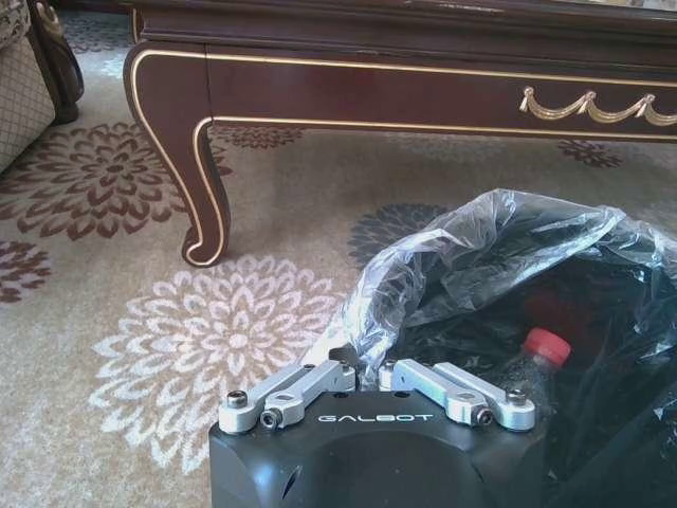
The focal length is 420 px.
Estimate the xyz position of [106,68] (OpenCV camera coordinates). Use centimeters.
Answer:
(-94.0, -77.2, 165.9)

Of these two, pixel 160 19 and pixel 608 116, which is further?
pixel 608 116

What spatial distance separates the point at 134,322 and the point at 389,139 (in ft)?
3.236

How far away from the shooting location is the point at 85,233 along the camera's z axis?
0.904m

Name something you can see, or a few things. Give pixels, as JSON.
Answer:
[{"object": "red cap", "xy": [547, 345]}]

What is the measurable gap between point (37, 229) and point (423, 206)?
0.903 metres

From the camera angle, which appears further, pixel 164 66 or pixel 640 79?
pixel 640 79

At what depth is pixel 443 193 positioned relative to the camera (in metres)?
1.159

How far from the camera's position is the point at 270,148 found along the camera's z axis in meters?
1.271

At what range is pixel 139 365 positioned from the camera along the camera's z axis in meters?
0.672

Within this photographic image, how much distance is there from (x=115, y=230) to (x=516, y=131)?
0.844 meters

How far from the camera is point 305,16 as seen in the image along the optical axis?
563mm

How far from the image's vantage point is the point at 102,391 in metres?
0.633

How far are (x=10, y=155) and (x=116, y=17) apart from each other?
1.713 metres

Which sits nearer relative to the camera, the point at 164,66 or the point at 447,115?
the point at 164,66

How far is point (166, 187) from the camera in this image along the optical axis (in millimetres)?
1061

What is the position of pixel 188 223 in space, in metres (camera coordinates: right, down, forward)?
(-0.349, -0.084, 0.958)

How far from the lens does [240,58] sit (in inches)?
23.60
